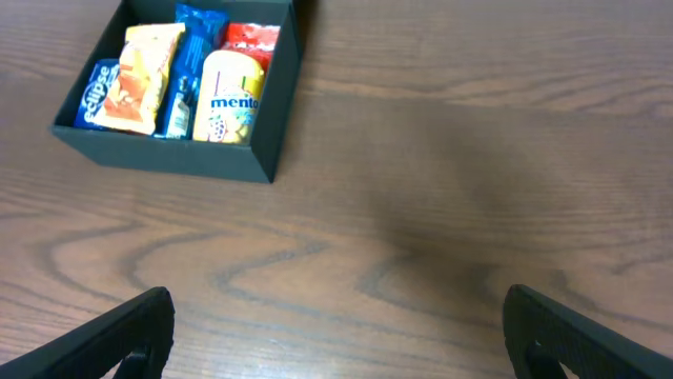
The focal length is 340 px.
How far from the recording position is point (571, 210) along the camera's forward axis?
0.330 metres

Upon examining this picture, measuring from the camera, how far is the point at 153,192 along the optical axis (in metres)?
0.365

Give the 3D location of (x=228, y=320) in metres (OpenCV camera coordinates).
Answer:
(-0.095, 0.120, 0.307)

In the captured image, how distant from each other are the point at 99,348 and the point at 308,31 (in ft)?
1.471

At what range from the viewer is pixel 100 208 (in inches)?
14.19

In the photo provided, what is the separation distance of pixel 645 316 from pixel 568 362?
0.321 m

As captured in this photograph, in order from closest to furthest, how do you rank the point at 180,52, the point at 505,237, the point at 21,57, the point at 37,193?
the point at 505,237 < the point at 180,52 < the point at 37,193 < the point at 21,57

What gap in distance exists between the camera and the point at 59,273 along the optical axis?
33.5 centimetres

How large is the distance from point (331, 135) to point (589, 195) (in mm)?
268

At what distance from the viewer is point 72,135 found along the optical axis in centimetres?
31.0

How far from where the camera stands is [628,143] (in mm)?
355

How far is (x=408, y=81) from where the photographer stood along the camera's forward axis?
40.5 cm

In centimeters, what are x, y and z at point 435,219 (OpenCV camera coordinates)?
(10.0, 3.1, 33.4)

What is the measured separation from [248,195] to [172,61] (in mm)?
153

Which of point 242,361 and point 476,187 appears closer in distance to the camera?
point 242,361

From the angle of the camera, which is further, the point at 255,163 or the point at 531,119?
the point at 531,119

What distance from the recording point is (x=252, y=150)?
29.6 cm

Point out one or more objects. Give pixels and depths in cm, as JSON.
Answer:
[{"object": "container", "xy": [159, 157], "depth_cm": 33.1}]
